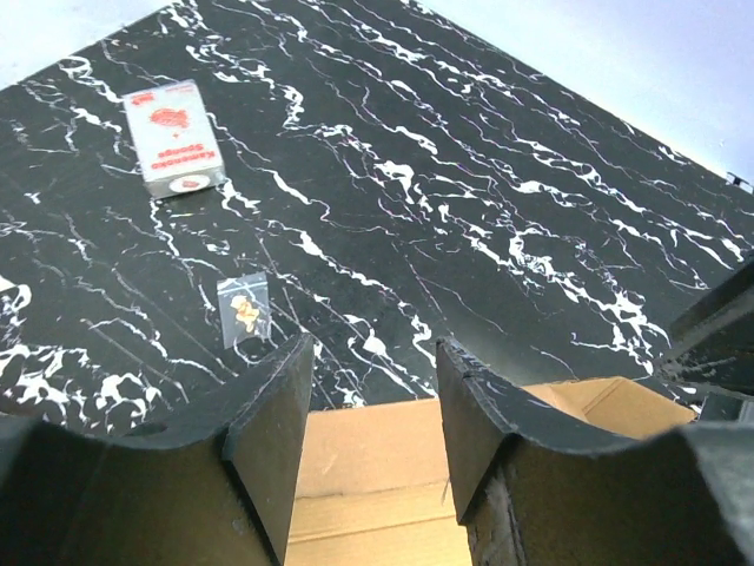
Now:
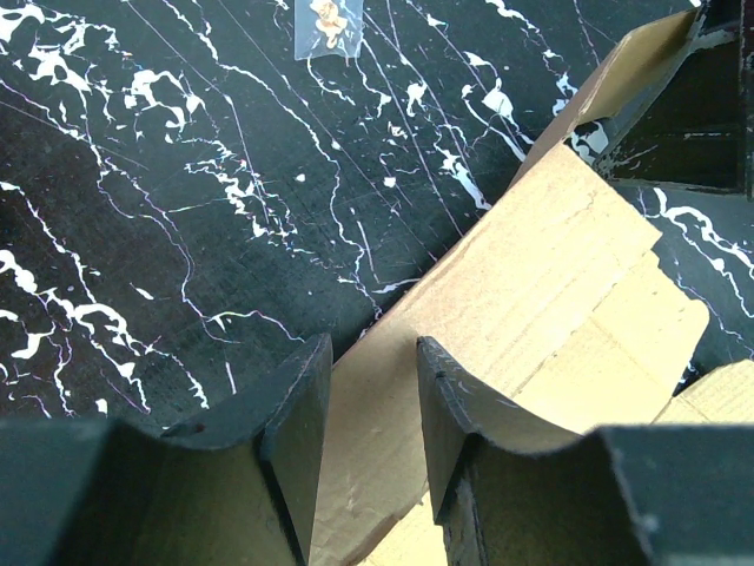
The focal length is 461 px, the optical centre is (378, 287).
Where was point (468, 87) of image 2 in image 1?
[351, 339]
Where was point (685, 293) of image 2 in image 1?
hidden
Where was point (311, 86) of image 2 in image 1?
[239, 362]
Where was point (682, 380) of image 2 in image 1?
hidden
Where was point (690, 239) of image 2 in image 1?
hidden
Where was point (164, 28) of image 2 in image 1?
[124, 341]
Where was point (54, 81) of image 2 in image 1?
[38, 400]
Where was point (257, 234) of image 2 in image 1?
hidden
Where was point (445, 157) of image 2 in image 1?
[345, 393]
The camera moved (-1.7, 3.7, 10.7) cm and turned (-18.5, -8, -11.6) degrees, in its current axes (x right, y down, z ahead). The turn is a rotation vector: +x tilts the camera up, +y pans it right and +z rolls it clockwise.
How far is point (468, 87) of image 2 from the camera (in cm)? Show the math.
In image 1: (351, 339)
Lens distortion: small
With the camera's turn undone = (351, 339) rotated by (18.5, 8, 11.6) degrees = (421, 189)
Disparity in y = 189 - 87 = 102 px
Pixels from centre = 189 - 287 = -98 px
Depth = (focal length * move down - pixels from centre * move ahead) / disparity = (461 * 3.7 - (-98) * 10.7) / 102 = (1705.7 - (-1048.6)) / 102 = 2754.3 / 102 = 27.0 cm
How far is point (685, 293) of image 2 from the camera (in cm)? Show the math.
In image 1: hidden, so can't triangulate
Estimated depth ≈ 25.6 cm
